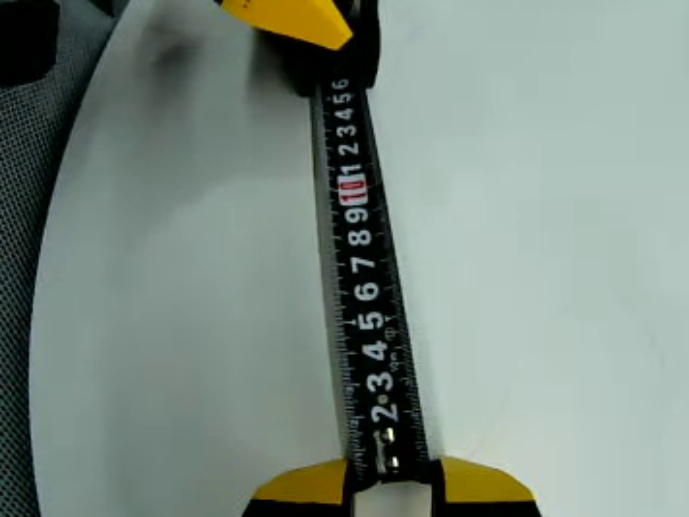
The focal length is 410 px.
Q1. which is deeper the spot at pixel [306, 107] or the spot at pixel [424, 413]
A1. The spot at pixel [306, 107].

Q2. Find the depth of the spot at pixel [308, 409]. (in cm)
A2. 13.8 cm.

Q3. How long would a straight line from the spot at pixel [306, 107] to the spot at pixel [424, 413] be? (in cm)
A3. 14.4 cm.

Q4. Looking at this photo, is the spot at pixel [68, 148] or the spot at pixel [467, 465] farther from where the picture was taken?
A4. The spot at pixel [68, 148].

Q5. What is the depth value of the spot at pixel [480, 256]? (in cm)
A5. 14.8 cm.

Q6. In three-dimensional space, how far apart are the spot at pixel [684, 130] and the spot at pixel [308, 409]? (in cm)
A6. 22.8 cm.

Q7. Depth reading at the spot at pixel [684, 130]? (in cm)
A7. 15.6 cm.

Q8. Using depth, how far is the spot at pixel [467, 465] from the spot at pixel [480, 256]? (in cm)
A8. 7.9 cm.

